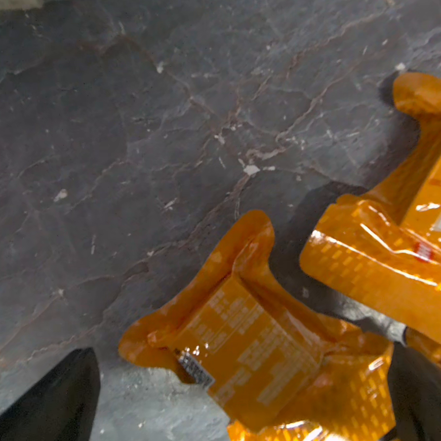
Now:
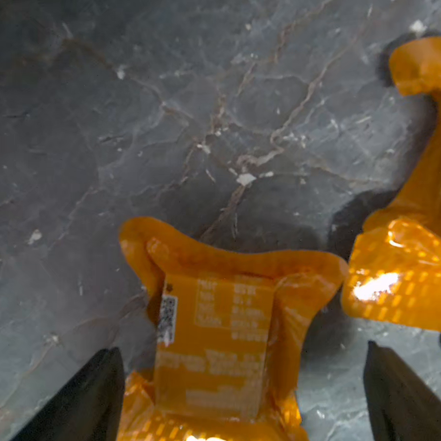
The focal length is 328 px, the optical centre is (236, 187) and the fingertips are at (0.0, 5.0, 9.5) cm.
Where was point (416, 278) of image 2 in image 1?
[366, 260]
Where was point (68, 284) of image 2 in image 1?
[82, 242]
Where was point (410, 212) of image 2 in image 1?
[377, 201]
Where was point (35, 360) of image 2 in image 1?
[38, 311]
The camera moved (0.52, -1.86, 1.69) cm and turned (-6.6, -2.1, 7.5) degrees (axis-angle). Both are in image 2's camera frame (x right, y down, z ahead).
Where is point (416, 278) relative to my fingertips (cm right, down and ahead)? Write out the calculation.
Same point in image 1: (366, 260)
Lens distortion: small
Without the rotation = (366, 260) rotated by (6.6, 2.1, -7.5) degrees = (384, 204)
Parallax in y = 204 - 278 = -74 px
Pixels from centre = 204 - 187 = 17 px
Depth = (focal length * move down - pixels from centre * move ahead) / parallax = (328 * (-1.86) - 17 * 1.69) / (-74) = (-610.08 - 28.73) / (-74) = -638.81 / (-74) = 8.6 cm
Right of the camera = (x - centre x) * depth / focal length = (416 - 236) * 8.6 / 328 = 4.7 cm
Down from the camera = (y - centre y) * depth / focal length = (278 - 187) * 8.6 / 328 = 2.4 cm
Offset = (right, down, depth) - fingertips = (4.7, 2.4, 8.6) - (0.0, 5.0, 9.5) = (4.7, -2.6, -0.9) cm
Between the fingers? no
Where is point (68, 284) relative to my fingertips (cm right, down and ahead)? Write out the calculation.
Same point in image 1: (82, 242)
Lens distortion: small
Without the rotation = (82, 242) rotated by (6.6, 2.1, -7.5) degrees = (104, 221)
Parallax in y = 221 - 284 = -63 px
Pixels from centre = 221 - 187 = 34 px
Depth = (focal length * move down - pixels from centre * move ahead) / parallax = (328 * (-1.86) - 34 * 1.69) / (-63) = (-610.08 - 57.46) / (-63) = -667.54 / (-63) = 10.6 cm
Right of the camera: about -5.5 cm
Down from the camera: about 3.0 cm
Offset = (right, down, depth) - fingertips = (-5.5, 3.0, 10.6) - (0.0, 5.0, 9.5) = (-5.5, -2.0, 1.1) cm
Between the fingers? no
